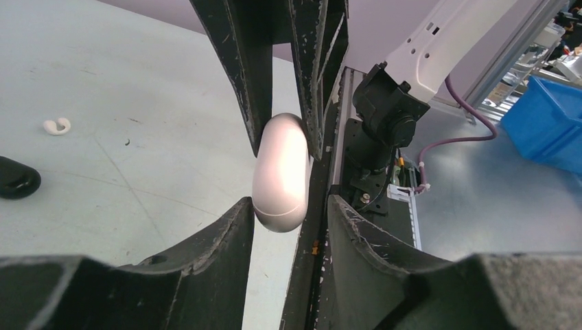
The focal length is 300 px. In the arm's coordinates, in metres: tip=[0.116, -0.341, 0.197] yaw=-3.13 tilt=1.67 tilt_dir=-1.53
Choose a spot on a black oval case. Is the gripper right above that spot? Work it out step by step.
Black oval case: at (17, 180)
Where the gripper would land: (288, 200)
Gap right in the picture ≈ -0.250 m
Gap up in the picture ≈ 0.110 m
Picture right, in the arm's axes = (cos(yaw), sin(yaw)) = (cos(-3.13), sin(-3.13)) = (-1.000, -0.012)
Picture up, in the arm's axes = (-sin(yaw), cos(yaw)) = (0.012, -1.000)
Move = gap right × picture right + gap up × picture up = -0.250 × (-1.000, -0.012) + 0.110 × (0.012, -1.000) = (0.251, -0.107) m
New position = tip + move = (0.116, -0.341) + (0.251, -0.107) = (0.367, -0.448) m
Length of the move = √(0.251² + (-0.107)²) = 0.273 m
Lined up (within 0.02 m)? 0.273 ≥ 0.02, so no
